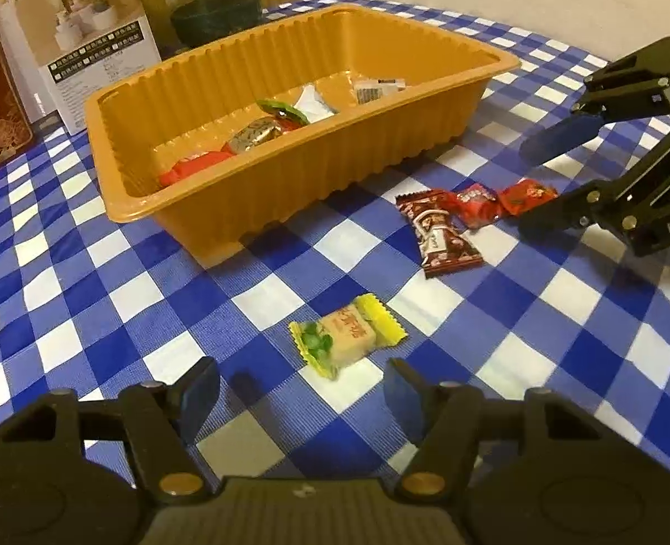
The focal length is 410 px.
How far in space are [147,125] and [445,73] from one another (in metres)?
0.25

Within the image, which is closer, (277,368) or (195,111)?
(277,368)

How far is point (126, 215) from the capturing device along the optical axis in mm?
158

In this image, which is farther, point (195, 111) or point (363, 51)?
point (363, 51)

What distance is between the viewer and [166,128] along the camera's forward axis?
31.9cm

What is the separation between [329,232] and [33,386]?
188 millimetres

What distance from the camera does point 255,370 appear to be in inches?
7.08

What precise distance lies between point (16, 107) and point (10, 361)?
322 mm

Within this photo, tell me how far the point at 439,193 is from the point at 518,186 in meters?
0.05

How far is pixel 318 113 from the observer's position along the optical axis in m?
0.28

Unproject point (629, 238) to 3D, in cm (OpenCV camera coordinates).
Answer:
(12.3, -1.3, 14.0)

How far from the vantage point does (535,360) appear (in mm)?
169

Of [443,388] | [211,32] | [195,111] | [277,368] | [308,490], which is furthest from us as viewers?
[211,32]

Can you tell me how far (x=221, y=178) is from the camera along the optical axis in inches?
6.76

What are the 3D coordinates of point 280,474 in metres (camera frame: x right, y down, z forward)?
(-0.020, 0.079, 0.147)

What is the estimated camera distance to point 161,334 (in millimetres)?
195

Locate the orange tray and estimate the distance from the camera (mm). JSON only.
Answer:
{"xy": [369, 145], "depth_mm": 231}

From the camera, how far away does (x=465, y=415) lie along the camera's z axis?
83mm
